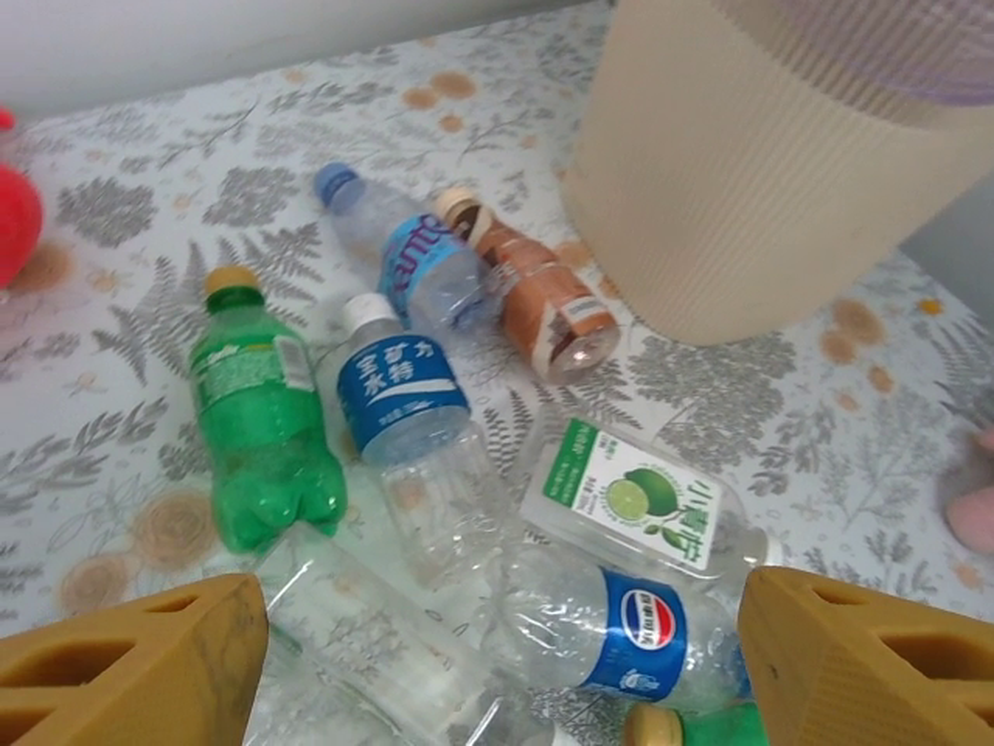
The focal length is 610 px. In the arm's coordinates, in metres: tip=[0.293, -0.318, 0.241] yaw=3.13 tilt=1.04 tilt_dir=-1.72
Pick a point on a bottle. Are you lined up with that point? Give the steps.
Bottle: pixel (277, 474)
Going straight down, the gripper lands at: (409, 709)
Gap right in the picture ≈ -0.067 m
Gap up in the picture ≈ 0.095 m
Picture right, in the arm's axes = (cos(yaw), sin(yaw)) = (cos(3.13), sin(3.13)) = (-1.000, 0.012)
Picture up, in the arm's axes = (-sin(yaw), cos(yaw)) = (-0.012, -1.000)
Move = gap right × picture right + gap up × picture up = -0.067 × (-1.000, 0.012) + 0.095 × (-0.012, -1.000) = (0.066, -0.096) m
Goal = tip + move = (0.293, -0.318) + (0.066, -0.096) = (0.359, -0.414) m
Length of the move = √(0.066² + (-0.096)²) = 0.116 m
Lined up (within 0.02 m)? 0.116 ≥ 0.02, so no
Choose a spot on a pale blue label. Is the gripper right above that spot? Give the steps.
Pale blue label: pixel (423, 241)
Going straight down, the gripper lands at: (409, 709)
Gap right in the picture ≈ -0.009 m (measured in the arm's xy plane; from this camera angle, the point appears right of the landing spot)
Gap up in the picture ≈ 0.233 m
Picture right, in the arm's axes = (cos(yaw), sin(yaw)) = (cos(3.13), sin(3.13)) = (-1.000, 0.012)
Picture up, in the arm's axes = (-sin(yaw), cos(yaw)) = (-0.012, -1.000)
Move = gap right × picture right + gap up × picture up = -0.009 × (-1.000, 0.012) + 0.233 × (-0.012, -1.000) = (0.006, -0.233) m
Goal = tip + move = (0.293, -0.318) + (0.006, -0.233) = (0.299, -0.551) m
Length of the move = √(0.006² + (-0.233)²) = 0.233 m
Lined up (within 0.02 m)? 0.233 ≥ 0.02, so no
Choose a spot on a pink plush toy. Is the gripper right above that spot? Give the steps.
Pink plush toy: pixel (968, 512)
Going straight down, the gripper lands at: (409, 709)
Gap right in the picture ≈ 0.361 m
Gap up in the picture ≈ 0.118 m
Picture right, in the arm's axes = (cos(yaw), sin(yaw)) = (cos(3.13), sin(3.13)) = (-1.000, 0.012)
Picture up, in the arm's axes = (-sin(yaw), cos(yaw)) = (-0.012, -1.000)
Move = gap right × picture right + gap up × picture up = 0.361 × (-1.000, 0.012) + 0.118 × (-0.012, -1.000) = (-0.362, -0.114) m
Goal = tip + move = (0.293, -0.318) + (-0.362, -0.114) = (-0.069, -0.432) m
Length of the move = √((-0.362)² + (-0.114)²) = 0.380 m
Lined up (within 0.02 m)? 0.380 ≥ 0.02, so no
